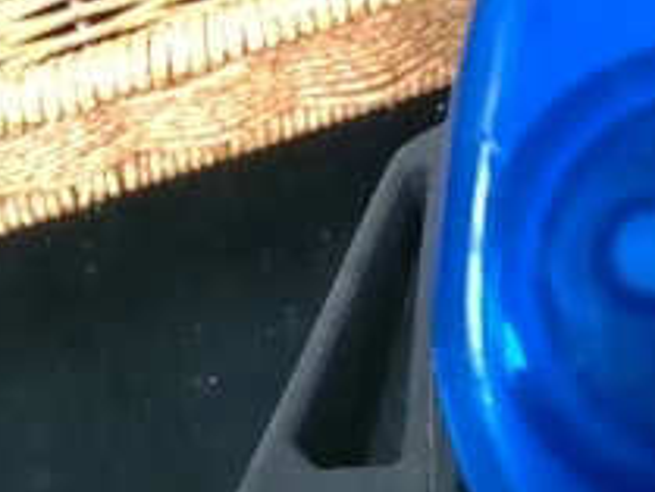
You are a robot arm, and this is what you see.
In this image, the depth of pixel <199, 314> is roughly twenty-two centimetres.
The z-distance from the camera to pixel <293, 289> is twenty-two centimetres.
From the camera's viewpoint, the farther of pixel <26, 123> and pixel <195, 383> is pixel <195, 383>.
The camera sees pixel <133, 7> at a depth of twenty-two centimetres.
